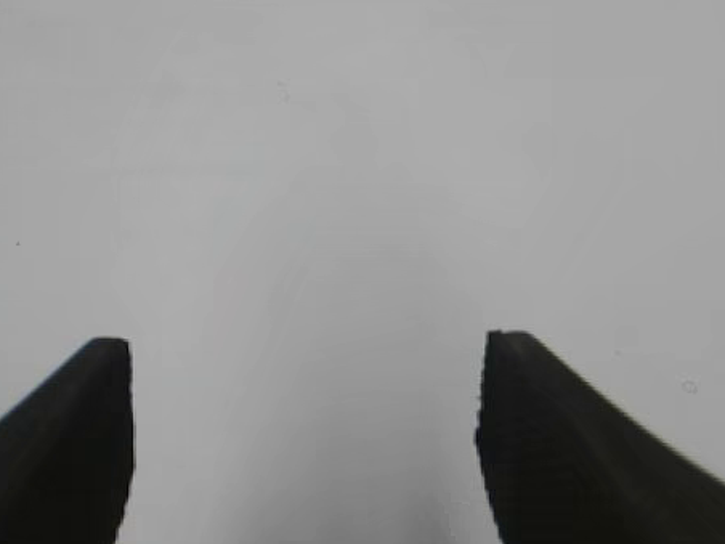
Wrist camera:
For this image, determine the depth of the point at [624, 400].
37.9 cm
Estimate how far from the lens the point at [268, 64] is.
48.1 cm
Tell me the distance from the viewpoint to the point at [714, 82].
50.9 cm
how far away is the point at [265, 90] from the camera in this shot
46.9 cm
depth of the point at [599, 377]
38.5 cm
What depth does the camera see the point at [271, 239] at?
41.0 cm
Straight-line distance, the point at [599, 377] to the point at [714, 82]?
23.8 cm
